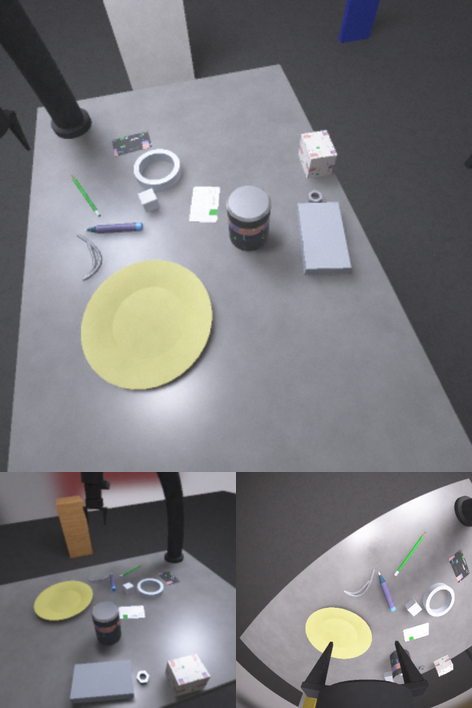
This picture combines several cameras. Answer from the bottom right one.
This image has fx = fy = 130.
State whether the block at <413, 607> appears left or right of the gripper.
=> The answer is right.
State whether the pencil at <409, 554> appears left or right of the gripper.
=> The answer is right.
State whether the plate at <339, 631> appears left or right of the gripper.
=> The answer is left.
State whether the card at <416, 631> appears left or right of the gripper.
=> The answer is right.
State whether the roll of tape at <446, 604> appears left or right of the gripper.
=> The answer is right.
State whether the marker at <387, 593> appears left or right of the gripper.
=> The answer is right.
